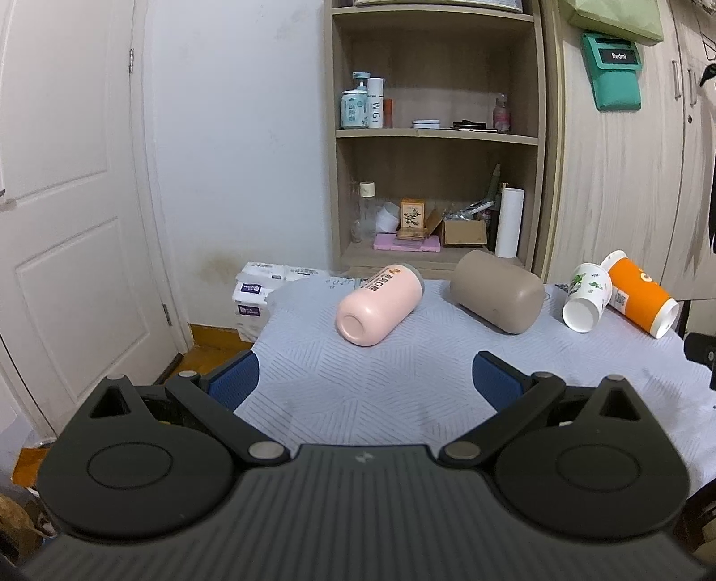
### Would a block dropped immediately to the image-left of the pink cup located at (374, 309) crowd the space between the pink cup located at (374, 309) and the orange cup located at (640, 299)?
no

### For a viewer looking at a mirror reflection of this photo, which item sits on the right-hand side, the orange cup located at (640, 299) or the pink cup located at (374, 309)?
the pink cup

